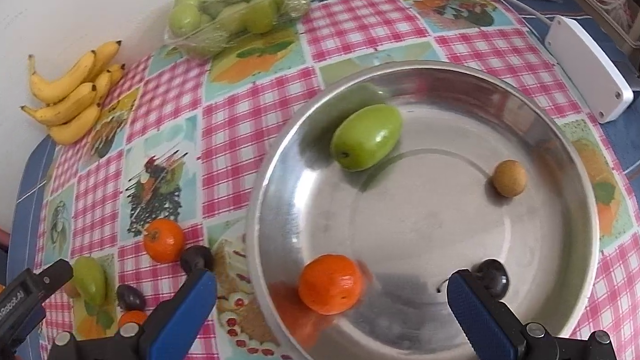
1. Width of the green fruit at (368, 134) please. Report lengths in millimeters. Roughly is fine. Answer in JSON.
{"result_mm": 36}
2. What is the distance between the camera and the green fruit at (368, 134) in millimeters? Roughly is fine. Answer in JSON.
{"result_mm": 178}
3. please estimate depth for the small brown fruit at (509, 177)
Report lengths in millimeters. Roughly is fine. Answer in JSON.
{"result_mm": 158}
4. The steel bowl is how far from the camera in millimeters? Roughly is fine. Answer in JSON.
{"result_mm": 182}
